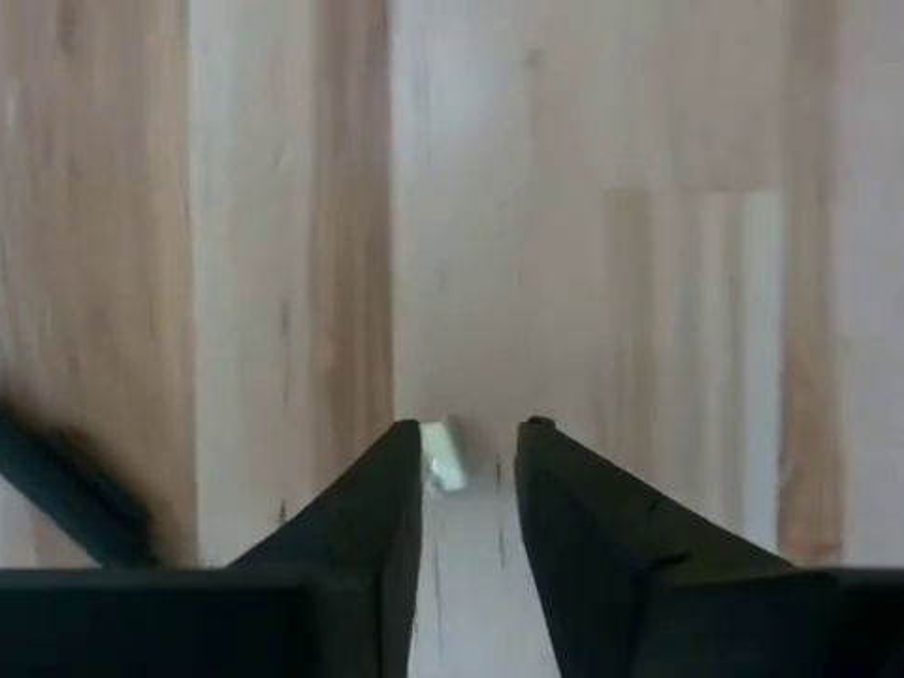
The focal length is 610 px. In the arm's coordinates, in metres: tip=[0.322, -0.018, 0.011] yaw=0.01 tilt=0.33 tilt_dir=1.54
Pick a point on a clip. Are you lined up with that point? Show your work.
Clip: pixel (443, 458)
Going straight down, the gripper lands at: (466, 428)
Gap right in the image ≈ -0.005 m
Gap up in the image ≈ -0.006 m
Image right, in the arm's axes = (cos(yaw), sin(yaw)) = (cos(0.01), sin(0.01)) = (1.000, 0.010)
Image up, in the arm's axes = (-sin(yaw), cos(yaw)) = (-0.010, 1.000)
Move = gap right · image right + gap up · image up = -0.005 · (1.000, 0.010) + (-0.006) · (-0.010, 1.000) = (-0.005, -0.006) m
Goal = tip + move = (0.322, -0.018) + (-0.005, -0.006) = (0.317, -0.024) m
Length of the move = √((-0.005)² + (-0.006)²) = 0.008 m
Lined up (within 0.02 m)? 0.008 < 0.02, so yes
